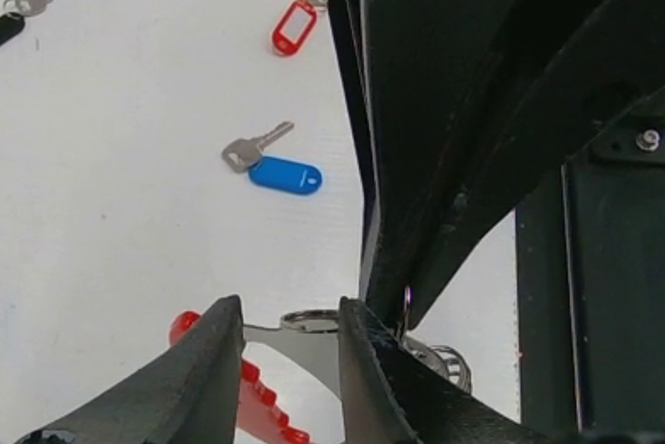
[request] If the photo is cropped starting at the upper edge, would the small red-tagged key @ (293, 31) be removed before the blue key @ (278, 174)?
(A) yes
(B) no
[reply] (A) yes
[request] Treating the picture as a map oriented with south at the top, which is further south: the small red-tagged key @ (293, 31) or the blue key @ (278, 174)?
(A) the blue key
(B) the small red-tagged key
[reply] (B) the small red-tagged key
